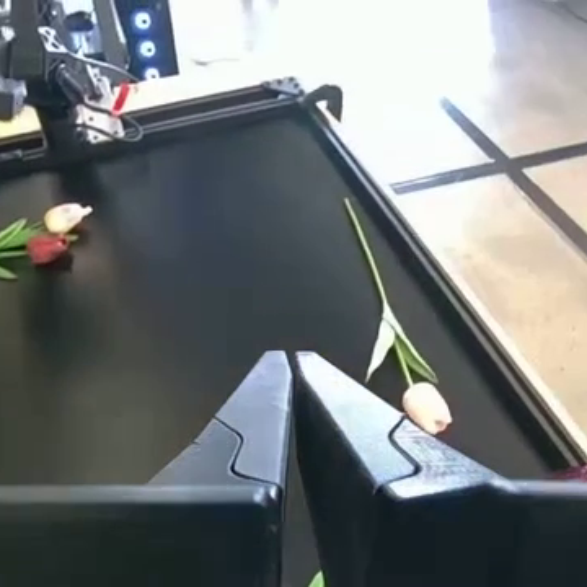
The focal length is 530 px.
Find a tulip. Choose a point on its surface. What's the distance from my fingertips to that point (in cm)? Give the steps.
Where the fingertips would meet: at (301, 379), depth ≈ 10.9 cm
Tulip: at (424, 405), depth ≈ 47.8 cm
Forward = object depth - fingertip depth = 47.8 - 10.9 = 36.9 cm
Right of the fingertips ≈ 14.8 cm
Down from the fingertips ≈ 8.6 cm
Straight-line distance = √(forward² + right² + down²) = √(36.9² + 14.8² + 8.6²) = 40.7 cm
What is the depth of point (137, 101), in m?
0.860
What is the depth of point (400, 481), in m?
0.058
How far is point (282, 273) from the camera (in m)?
0.623
